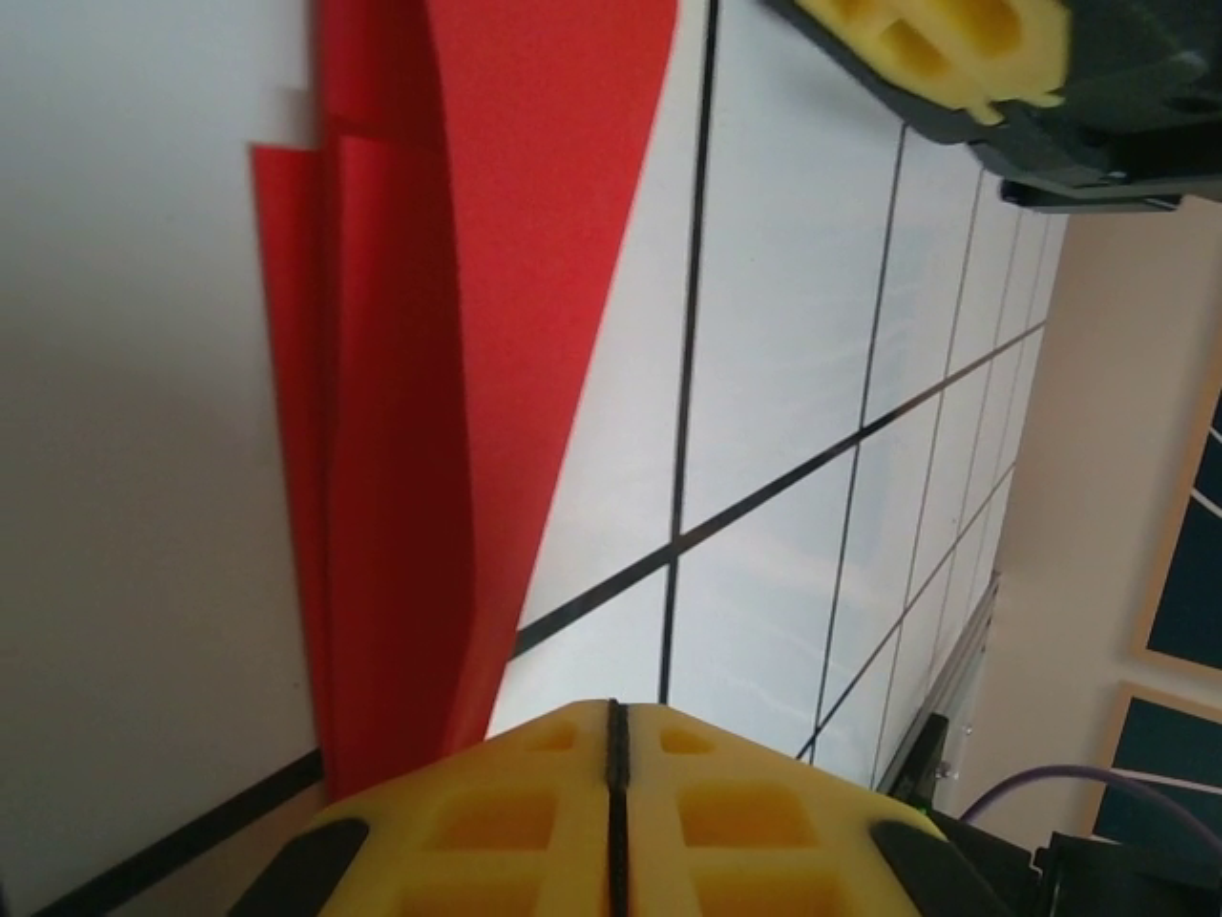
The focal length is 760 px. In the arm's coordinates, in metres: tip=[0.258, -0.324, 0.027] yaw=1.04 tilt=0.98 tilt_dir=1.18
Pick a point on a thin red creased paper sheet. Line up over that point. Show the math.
Thin red creased paper sheet: at (440, 243)
Where the gripper would land: (509, 687)
Error right in the picture: about -0.012 m
Error up in the picture: about 0.059 m
Picture right, in the arm's axes = (cos(yaw), sin(yaw)) = (cos(1.04), sin(1.04)) = (0.506, 0.862)
Picture up, in the arm's axes = (-sin(yaw), cos(yaw)) = (-0.862, 0.506)
Move = error right * picture right + error up * picture up = -0.012 * (0.506, 0.862) + 0.059 * (-0.862, 0.506) = (-0.057, 0.020) m
Target = tip + move = (0.258, -0.324) + (-0.057, 0.020) = (0.201, -0.304) m
Distance to move = sqrt((-0.057)^2 + 0.020^2) = 0.060 m
Lined up before the move (within 0.02 m)? 0.060 >= 0.02, so no
